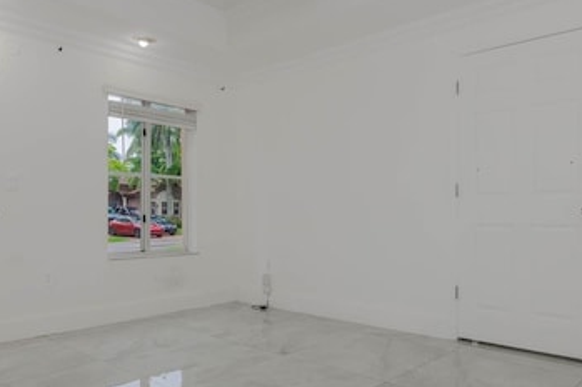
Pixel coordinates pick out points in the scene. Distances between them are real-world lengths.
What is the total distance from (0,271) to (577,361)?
4334mm

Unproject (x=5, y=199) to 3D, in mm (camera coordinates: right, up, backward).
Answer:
(-2264, -55, -4075)

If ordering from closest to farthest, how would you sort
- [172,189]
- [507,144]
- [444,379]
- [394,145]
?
1. [444,379]
2. [507,144]
3. [394,145]
4. [172,189]

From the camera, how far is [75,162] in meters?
4.47

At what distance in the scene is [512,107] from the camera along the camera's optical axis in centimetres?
356

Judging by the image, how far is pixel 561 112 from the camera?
333 cm

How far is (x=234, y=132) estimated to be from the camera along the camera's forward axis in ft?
18.7

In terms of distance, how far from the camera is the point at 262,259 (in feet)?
17.7

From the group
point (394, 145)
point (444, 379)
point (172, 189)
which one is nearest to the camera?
point (444, 379)

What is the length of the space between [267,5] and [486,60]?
6.39ft

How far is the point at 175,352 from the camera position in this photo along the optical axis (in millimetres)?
3583

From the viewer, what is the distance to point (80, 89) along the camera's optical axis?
14.9 ft

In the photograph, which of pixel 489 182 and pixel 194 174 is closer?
pixel 489 182

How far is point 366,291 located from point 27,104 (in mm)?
3279

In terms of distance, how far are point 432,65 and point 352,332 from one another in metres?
2.31

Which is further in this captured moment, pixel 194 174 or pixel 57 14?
pixel 194 174

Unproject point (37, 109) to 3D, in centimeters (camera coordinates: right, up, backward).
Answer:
(-210, 69, -428)

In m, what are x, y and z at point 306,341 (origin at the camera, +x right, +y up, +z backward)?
(0.13, -1.17, -3.85)

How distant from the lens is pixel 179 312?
4.98m

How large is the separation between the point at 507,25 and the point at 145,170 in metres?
3.54

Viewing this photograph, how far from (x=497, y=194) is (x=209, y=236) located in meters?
3.05

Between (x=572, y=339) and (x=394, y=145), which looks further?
(x=394, y=145)

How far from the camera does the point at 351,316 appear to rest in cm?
452
